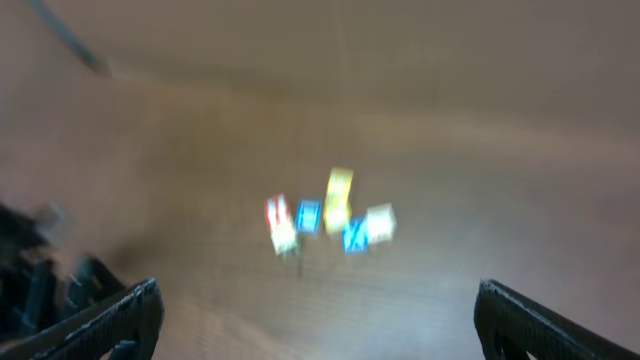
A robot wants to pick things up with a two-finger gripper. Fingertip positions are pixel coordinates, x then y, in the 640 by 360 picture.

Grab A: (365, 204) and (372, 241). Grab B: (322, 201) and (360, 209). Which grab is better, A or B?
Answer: B

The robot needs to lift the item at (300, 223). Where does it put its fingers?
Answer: [[321, 243], [322, 206]]

